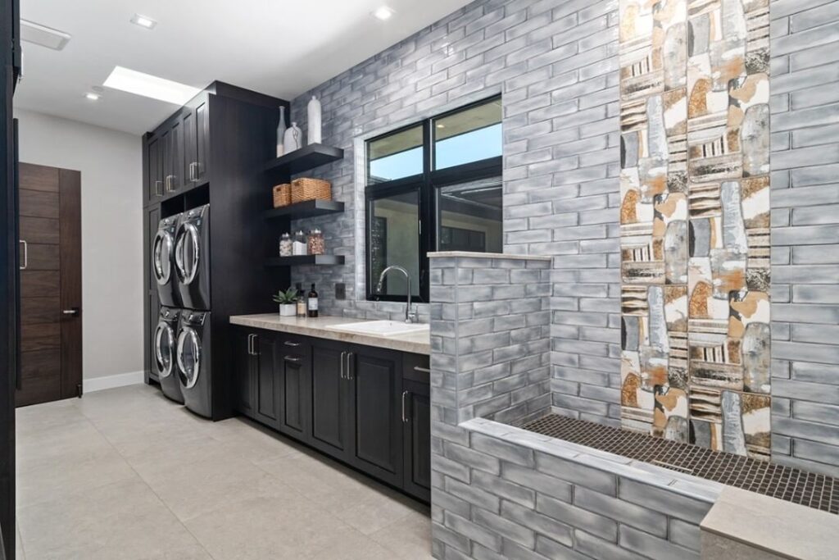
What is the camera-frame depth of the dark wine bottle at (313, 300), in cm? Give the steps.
Edges: (313, 283), (312, 317)
Real size parallel to the image plane ≈ 28.4 cm
Size in pixels = √((313 − 312)² + (317 − 283)²) = 34 px
Focal length ≈ 450 px
Depth = focal length × real size / size in pixels = 450 × 28.4 / 34 = 375.9 cm
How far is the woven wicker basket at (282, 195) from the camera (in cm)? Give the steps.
Edges: (281, 183), (281, 207)
Real size parallel to the image plane ≈ 20.3 cm
Size in pixels = 207 − 183 = 24 px
Depth = focal length × real size / size in pixels = 450 × 20.3 / 24 = 380.6 cm
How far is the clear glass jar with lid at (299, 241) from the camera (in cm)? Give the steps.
Edges: (299, 229), (299, 255)
Real size parallel to the image plane ≈ 22.0 cm
Size in pixels = 255 − 229 = 26 px
Depth = focal length × real size / size in pixels = 450 × 22.0 / 26 = 380.8 cm
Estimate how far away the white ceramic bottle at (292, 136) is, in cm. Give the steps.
Edges: (292, 122), (293, 151)
Real size parallel to the image plane ≈ 25.9 cm
Size in pixels = √((293 − 292)² + (151 − 122)²) = 29 px
Depth = focal length × real size / size in pixels = 450 × 25.9 / 29 = 401.9 cm
